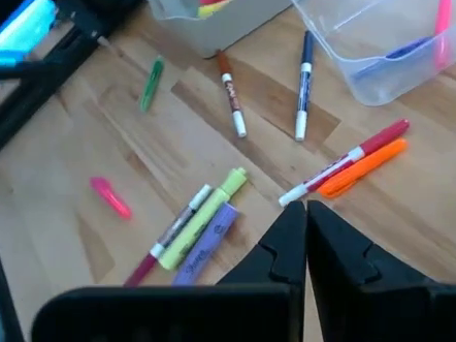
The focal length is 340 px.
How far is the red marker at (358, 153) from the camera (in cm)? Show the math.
Physical size ≈ 13.7 cm
Edges: (280, 204), (408, 122)
Apparent size = √((408 − 280)² + (204 − 122)²) = 152 px
Distance = focal length × physical size / apparent size = 340 × 13.7 / 152 = 30.6 cm
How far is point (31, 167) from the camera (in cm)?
49.7
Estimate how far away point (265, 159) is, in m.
0.345
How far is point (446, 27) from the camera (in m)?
0.321
